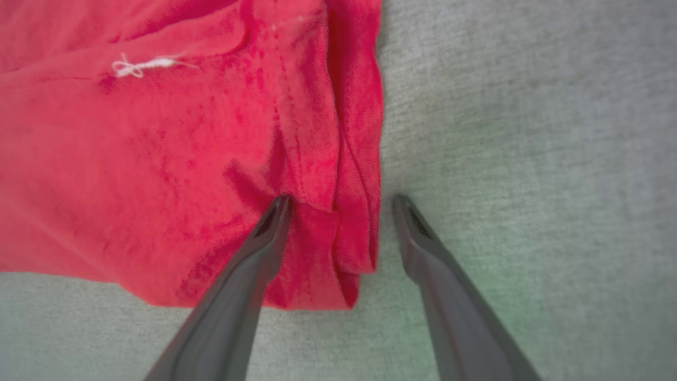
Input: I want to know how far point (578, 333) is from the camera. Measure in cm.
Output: 8.5
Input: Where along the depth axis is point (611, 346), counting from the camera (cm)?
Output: 8.3
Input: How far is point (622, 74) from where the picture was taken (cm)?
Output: 7.2
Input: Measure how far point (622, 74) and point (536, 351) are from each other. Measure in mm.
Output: 94
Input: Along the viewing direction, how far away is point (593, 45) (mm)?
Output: 74
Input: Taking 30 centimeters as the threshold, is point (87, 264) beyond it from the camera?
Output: No.
